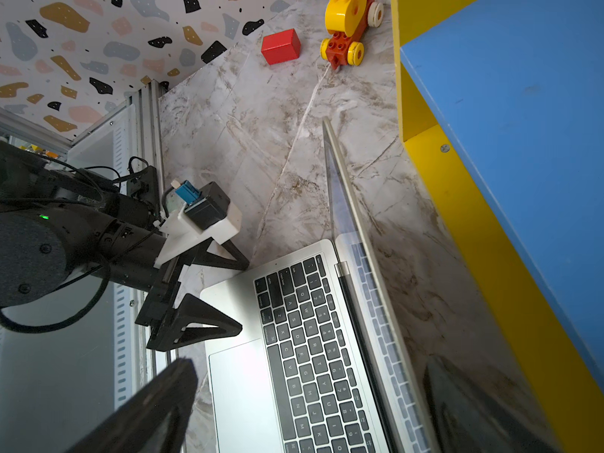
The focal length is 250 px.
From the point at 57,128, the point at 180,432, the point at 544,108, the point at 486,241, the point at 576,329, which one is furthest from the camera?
the point at 57,128

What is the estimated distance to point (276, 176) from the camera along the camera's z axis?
388 mm

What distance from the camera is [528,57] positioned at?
0.504 ft

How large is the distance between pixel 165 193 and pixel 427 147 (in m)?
0.44

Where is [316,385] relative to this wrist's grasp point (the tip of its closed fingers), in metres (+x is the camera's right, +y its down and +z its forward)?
(0.013, 0.120, 0.195)

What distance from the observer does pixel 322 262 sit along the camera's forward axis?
1.055 ft

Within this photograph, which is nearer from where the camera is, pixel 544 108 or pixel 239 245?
pixel 544 108

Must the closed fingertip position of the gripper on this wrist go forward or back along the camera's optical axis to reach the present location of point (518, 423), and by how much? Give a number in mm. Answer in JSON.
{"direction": "back", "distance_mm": 34}

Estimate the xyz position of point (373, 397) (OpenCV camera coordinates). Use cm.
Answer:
(7.5, 16.7, 26.5)

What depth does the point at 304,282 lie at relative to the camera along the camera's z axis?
32.5cm

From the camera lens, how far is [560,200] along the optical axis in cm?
13.2

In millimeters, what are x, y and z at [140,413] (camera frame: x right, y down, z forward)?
(-43, 47, 70)

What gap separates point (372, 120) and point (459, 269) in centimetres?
21.0

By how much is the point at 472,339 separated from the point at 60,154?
901 mm

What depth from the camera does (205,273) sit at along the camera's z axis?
1.307 feet

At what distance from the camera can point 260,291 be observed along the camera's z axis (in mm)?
347

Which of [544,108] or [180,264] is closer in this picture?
[544,108]

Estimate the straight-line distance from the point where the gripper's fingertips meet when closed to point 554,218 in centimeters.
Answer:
14.8

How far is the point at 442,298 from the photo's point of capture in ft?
0.87

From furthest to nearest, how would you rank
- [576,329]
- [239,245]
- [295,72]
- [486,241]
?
[295,72] > [239,245] > [486,241] > [576,329]

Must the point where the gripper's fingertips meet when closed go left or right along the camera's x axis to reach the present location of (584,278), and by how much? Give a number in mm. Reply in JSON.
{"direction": "right", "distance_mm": 138}

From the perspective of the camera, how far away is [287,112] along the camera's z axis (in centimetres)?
40.9

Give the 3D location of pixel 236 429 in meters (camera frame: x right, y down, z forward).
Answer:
(-0.080, 0.233, 0.316)

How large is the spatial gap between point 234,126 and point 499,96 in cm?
39.0

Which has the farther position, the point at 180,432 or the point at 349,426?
the point at 349,426

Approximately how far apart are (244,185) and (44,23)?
17.59 inches

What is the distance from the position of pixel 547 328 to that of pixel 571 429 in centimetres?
7.4
